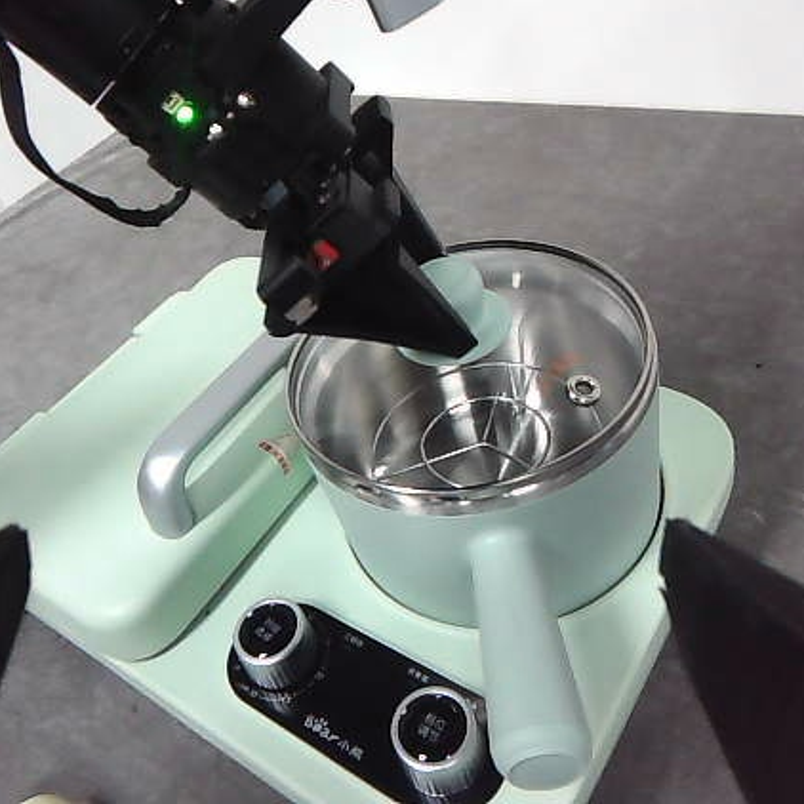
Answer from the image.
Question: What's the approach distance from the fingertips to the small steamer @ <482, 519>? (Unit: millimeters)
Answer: 167

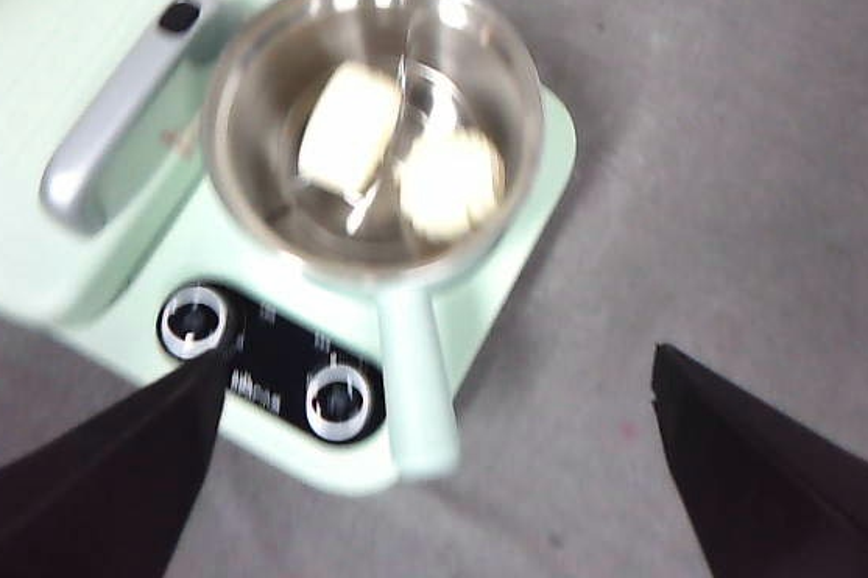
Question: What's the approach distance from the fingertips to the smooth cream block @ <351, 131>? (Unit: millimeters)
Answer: 217

